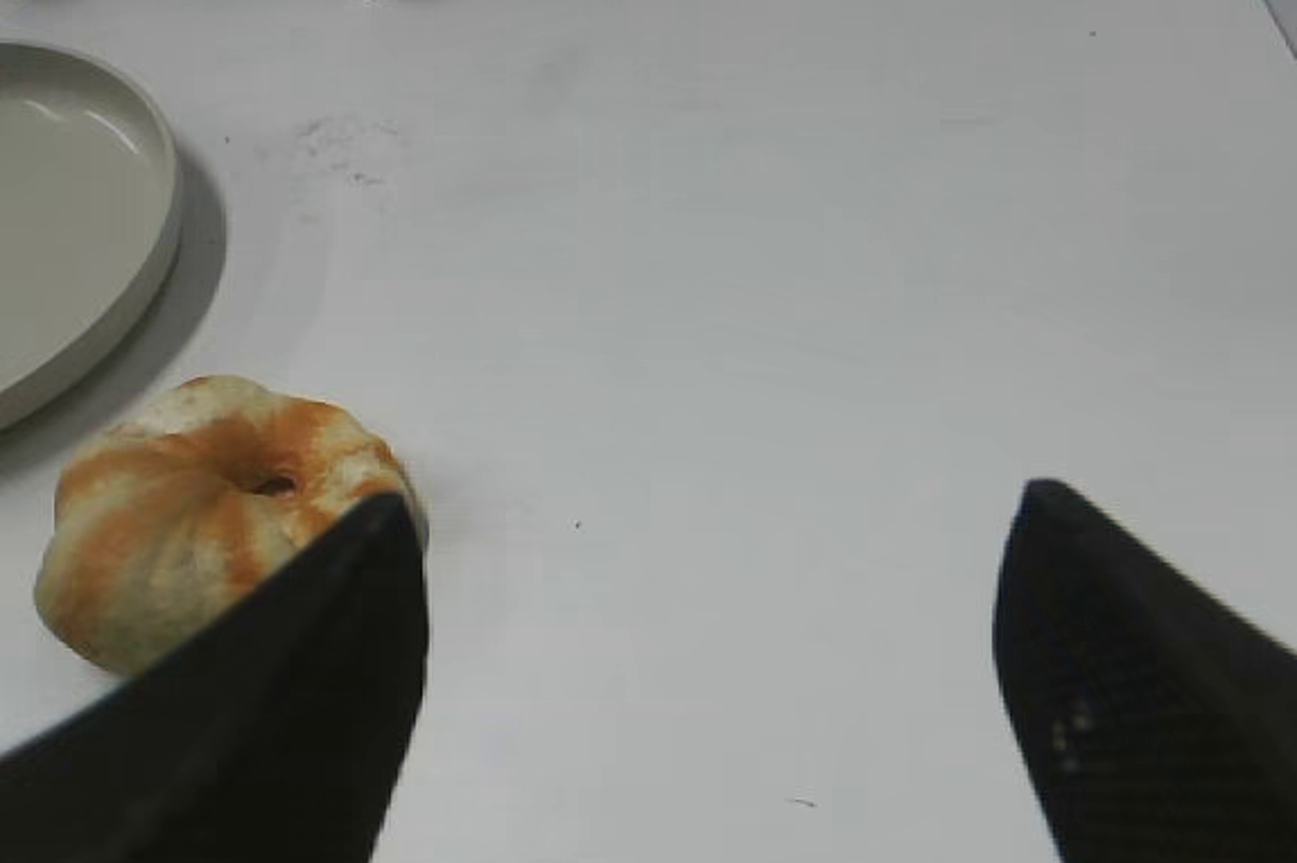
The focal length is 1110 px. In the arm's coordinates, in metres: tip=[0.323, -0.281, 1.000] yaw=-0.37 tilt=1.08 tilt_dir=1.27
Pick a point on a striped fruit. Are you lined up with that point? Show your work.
Striped fruit: pixel (193, 513)
Going straight down, the gripper lands: below the image
Offset right in the image ≈ -0.170 m
Offset up in the image ≈ 0.108 m
Image right, in the arm's axes = (cos(yaw), sin(yaw)) = (cos(-0.37), sin(-0.37)) = (0.932, -0.362)
Image up, in the arm's axes = (-sin(yaw), cos(yaw)) = (0.362, 0.932)
Move = offset right × image right + offset up × image up = -0.170 × (0.932, -0.362) + 0.108 × (0.362, 0.932) = (-0.119, 0.162) m
New position = tip + move = (0.323, -0.281) + (-0.119, 0.162) = (0.204, -0.119) m
Distance to move = √((-0.119)² + 0.162²) = 0.201 m
Lined up (within 0.02 m)? 0.201 ≥ 0.02, so no
